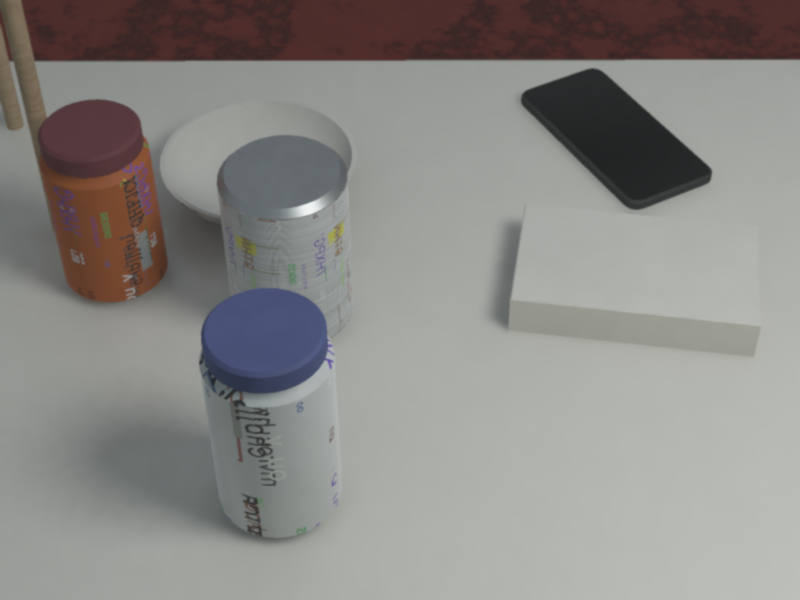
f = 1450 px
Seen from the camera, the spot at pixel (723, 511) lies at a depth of 77.8 cm.
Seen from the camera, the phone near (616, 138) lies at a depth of 99.9 cm.
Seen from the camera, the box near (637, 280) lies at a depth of 86.9 cm.
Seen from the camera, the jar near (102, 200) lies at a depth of 83.5 cm.
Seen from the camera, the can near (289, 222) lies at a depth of 79.4 cm.
